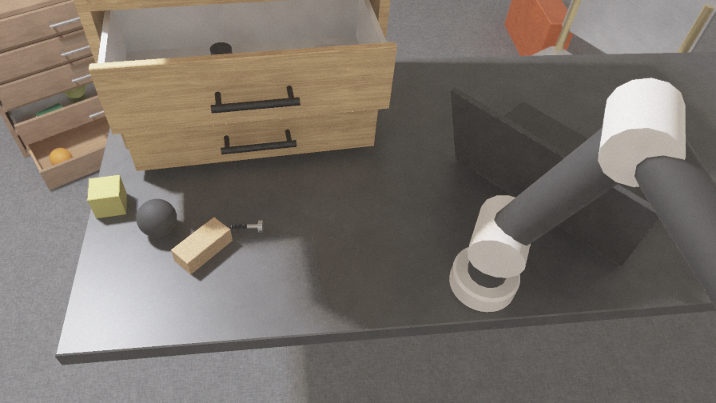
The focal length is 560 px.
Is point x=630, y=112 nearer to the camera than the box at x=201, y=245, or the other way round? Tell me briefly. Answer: Point x=630, y=112 is closest.
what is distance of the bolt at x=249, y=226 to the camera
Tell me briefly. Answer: Maybe 841 millimeters.
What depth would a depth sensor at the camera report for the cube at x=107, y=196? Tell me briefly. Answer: Depth: 821 millimeters.
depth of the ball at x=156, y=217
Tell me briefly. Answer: Approximately 793 millimeters.
